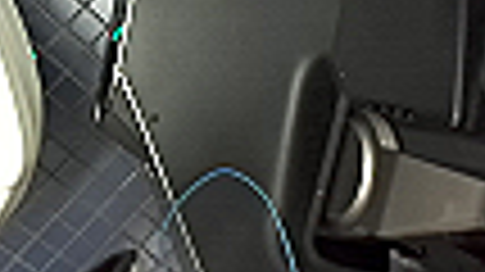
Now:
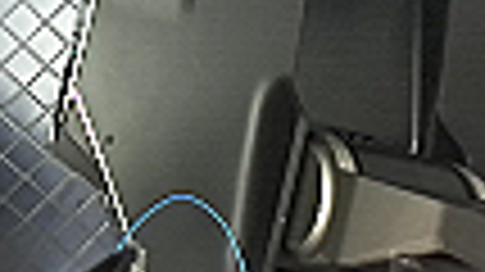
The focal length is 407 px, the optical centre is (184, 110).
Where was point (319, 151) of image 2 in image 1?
[360, 128]
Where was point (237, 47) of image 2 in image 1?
[277, 25]
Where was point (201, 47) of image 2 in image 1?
[242, 26]
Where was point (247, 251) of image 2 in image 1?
[287, 221]
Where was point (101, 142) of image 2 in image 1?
[147, 120]
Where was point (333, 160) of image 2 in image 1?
[374, 138]
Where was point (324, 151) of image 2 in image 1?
[364, 128]
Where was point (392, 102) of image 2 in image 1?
[434, 73]
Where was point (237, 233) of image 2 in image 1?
[278, 204]
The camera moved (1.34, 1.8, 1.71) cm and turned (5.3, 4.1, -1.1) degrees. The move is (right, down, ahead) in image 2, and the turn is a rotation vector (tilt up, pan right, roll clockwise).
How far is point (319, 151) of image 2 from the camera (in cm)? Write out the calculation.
Match in image 1: (360, 128)
Lens distortion: small
Without the rotation = (360, 128) rotated by (-5.3, -4.1, 1.1) degrees = (327, 168)
Parallax in y = 168 − 151 = 17 px
Pixels from centre = 168 − 110 = 58 px
Depth = (focal length × move down − pixels from centre × move ahead) / parallax = (407 × 1.8 − 58 × 1.71) / 17 = (732.6 − 99.18) / 17 = 633.42 / 17 = 37.3 cm
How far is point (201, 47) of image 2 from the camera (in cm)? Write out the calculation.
Match in image 1: (242, 26)
Lens distortion: small
Without the rotation = (242, 26) rotated by (-5.3, -4.1, 1.1) degrees = (213, 66)
Parallax in y = 66 − 47 = 19 px
Pixels from centre = 66 − 110 = -44 px
Depth = (focal length × move down − pixels from centre × move ahead) / parallax = (407 × 1.8 − (-44) × 1.71) / 19 = (732.6 − (-75.24)) / 19 = 807.84 / 19 = 42.5 cm
